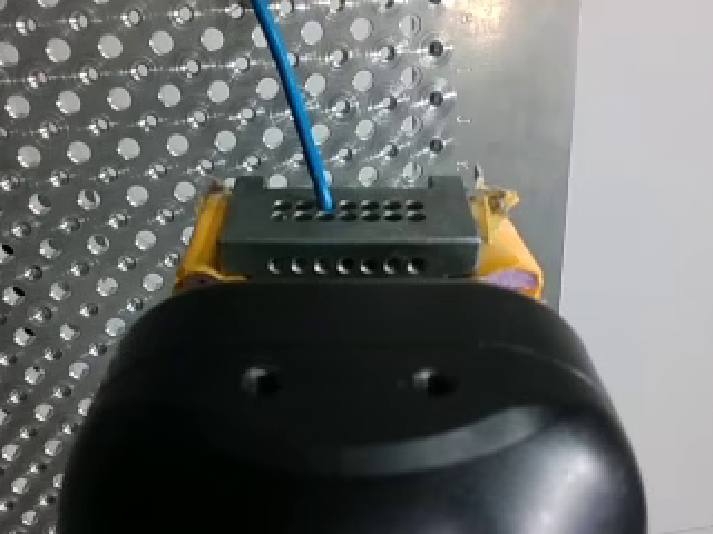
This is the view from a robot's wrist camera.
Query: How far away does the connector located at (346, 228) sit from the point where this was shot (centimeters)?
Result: 11.2
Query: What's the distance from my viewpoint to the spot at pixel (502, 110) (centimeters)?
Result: 29.6
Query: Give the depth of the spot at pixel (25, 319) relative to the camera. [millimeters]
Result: 294
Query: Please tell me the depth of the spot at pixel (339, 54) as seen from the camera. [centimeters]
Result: 27.7
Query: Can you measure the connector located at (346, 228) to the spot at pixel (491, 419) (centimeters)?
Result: 5.1
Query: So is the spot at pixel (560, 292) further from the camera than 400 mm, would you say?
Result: No
